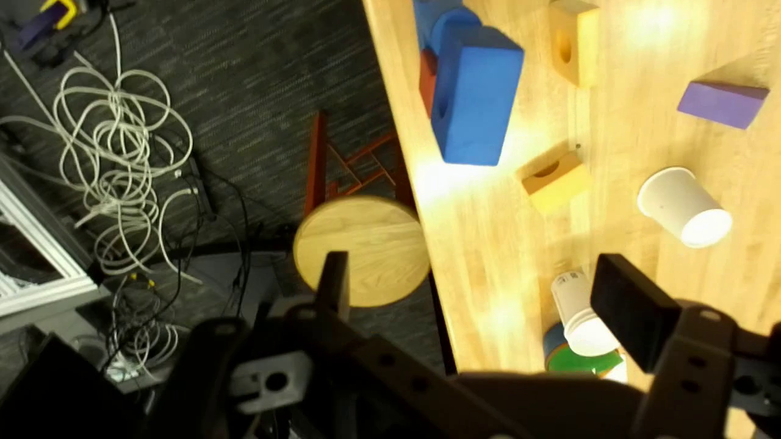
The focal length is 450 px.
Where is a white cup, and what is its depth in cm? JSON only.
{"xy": [673, 200], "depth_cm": 58.2}
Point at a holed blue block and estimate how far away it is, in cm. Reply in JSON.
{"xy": [481, 58], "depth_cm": 26.0}
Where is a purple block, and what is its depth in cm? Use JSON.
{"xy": [722, 102], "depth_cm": 53.0}
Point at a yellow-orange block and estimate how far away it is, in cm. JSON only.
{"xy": [578, 22], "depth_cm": 43.0}
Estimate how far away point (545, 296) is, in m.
0.76
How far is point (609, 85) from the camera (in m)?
0.55
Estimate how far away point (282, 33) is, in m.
1.40
